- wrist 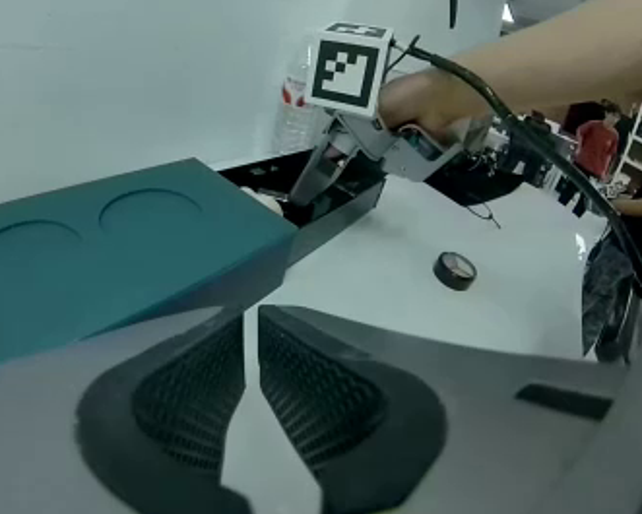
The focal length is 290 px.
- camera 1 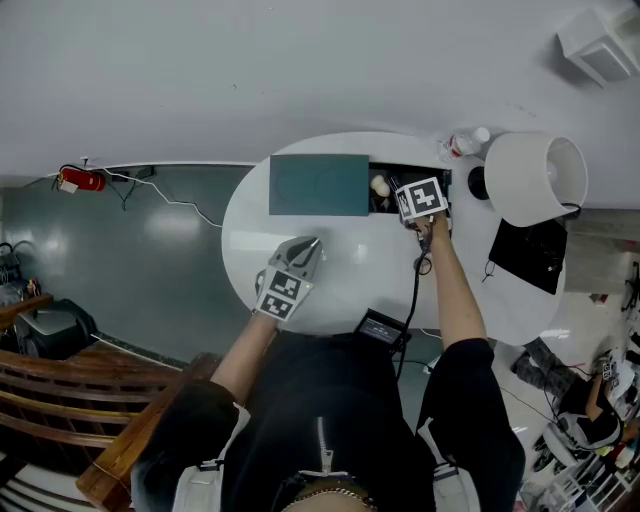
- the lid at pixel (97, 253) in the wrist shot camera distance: 156 mm
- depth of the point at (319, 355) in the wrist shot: 83 mm
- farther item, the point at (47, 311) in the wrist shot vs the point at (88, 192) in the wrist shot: the point at (88, 192) in the wrist shot
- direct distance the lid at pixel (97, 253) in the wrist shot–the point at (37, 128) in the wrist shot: 203 mm
